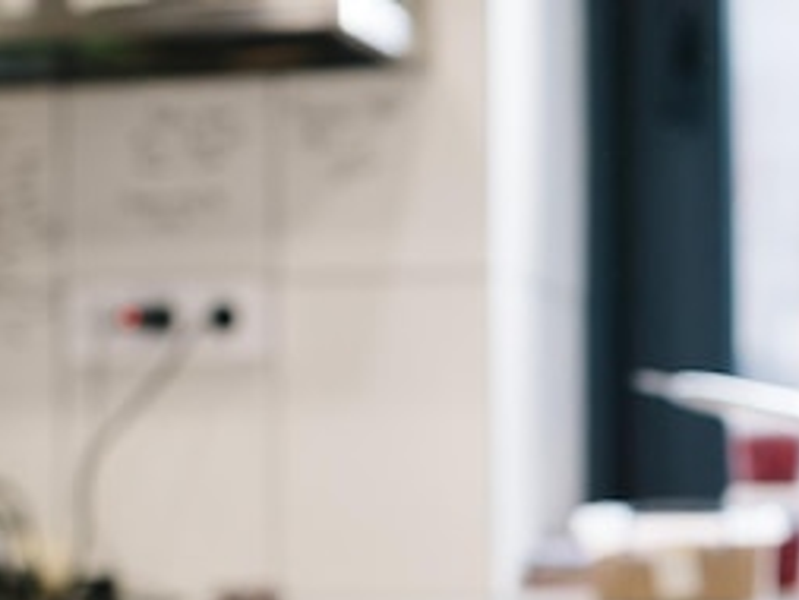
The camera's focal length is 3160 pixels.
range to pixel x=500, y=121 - 2.38 meters
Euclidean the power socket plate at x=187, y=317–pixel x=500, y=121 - 0.28 meters
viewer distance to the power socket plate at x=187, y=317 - 2.42 meters
